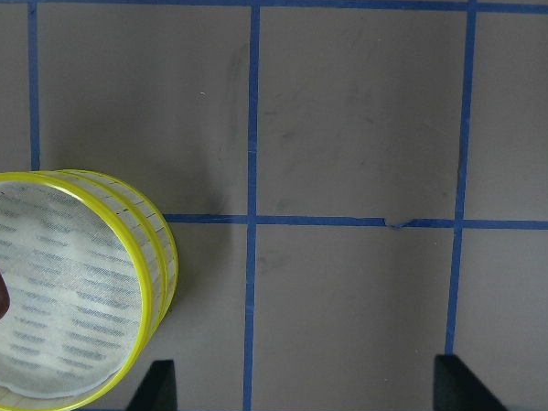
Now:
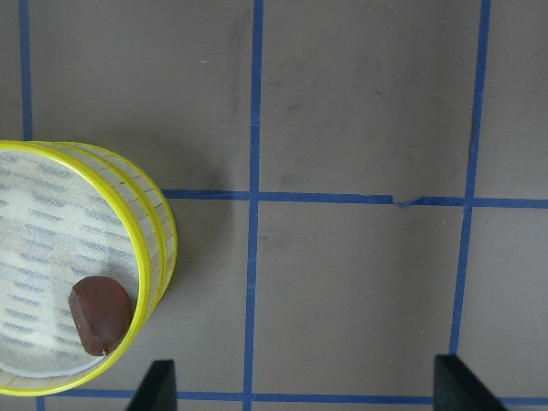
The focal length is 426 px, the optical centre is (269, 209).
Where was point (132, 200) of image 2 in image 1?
[135, 226]
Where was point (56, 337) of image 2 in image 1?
[62, 358]
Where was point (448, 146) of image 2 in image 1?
[437, 171]
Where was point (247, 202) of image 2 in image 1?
[245, 226]
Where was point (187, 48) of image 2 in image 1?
[187, 81]
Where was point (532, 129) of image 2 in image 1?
[518, 153]
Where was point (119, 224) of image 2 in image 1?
[122, 250]
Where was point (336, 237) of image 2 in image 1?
[331, 259]
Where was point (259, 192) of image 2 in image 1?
[257, 216]
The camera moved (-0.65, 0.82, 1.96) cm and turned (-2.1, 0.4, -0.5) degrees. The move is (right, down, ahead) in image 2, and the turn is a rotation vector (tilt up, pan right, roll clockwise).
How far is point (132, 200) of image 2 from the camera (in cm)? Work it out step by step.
Match in image 1: (135, 226)
Lens distortion: small
Corrected for the turn = (135, 226) rotated by (2.1, -0.4, 0.5) degrees = (132, 209)
Disparity in y = 209 - 200 = 9 px, too small to triangulate
Depth ≈ 38.1 cm
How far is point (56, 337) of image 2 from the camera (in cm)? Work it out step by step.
Match in image 1: (62, 358)
Lens distortion: small
Corrected for the turn = (62, 358) rotated by (2.1, -0.4, 0.5) degrees = (60, 339)
Disparity in x = 60 - 56 = 4 px, too small to triangulate
Depth ≈ 39.9 cm
